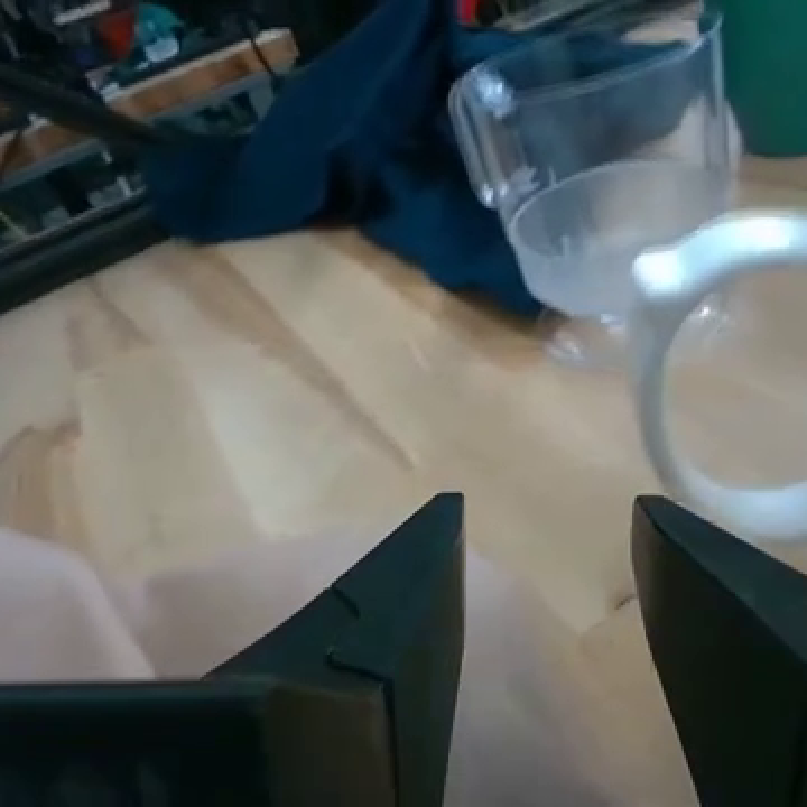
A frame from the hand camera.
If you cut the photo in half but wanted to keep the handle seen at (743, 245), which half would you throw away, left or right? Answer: left
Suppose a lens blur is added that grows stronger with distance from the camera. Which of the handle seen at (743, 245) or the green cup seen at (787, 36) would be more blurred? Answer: the green cup
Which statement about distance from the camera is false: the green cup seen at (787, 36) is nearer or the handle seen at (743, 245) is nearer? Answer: the green cup is nearer
